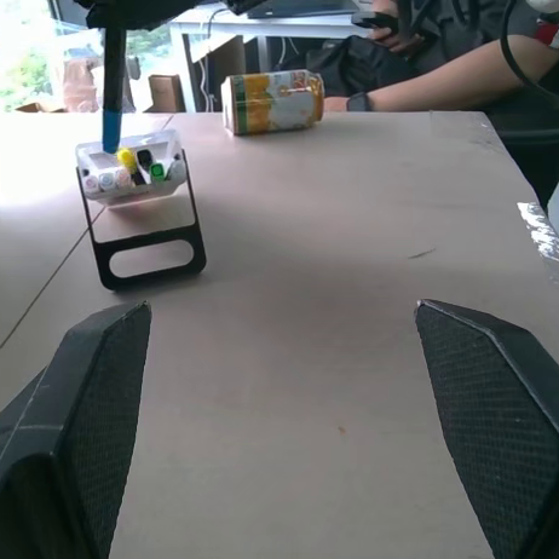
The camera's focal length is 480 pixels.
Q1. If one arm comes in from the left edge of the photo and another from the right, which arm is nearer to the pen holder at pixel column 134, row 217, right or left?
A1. left

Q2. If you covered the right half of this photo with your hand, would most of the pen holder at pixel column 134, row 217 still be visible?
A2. yes

